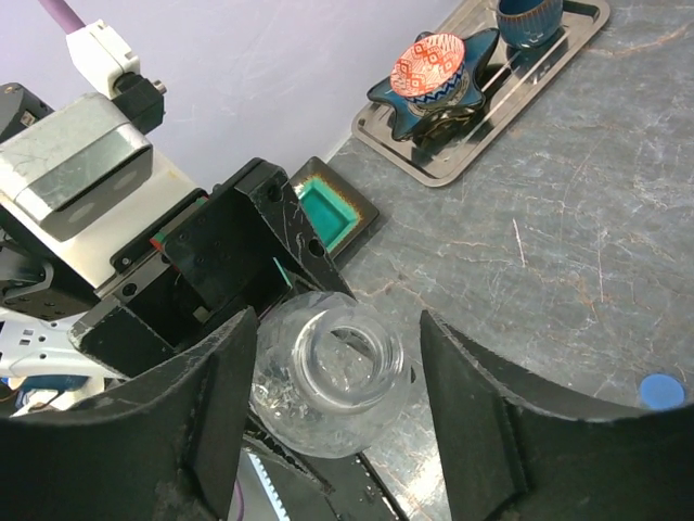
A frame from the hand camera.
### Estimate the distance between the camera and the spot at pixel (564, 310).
~45.0 cm

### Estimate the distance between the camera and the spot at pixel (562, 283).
~46.3 cm

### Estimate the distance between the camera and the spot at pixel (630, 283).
~42.8 cm

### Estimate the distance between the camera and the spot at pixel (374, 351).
~12.5 cm

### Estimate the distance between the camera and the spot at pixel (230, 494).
~10.6 cm

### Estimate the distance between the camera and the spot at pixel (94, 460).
~5.0 cm

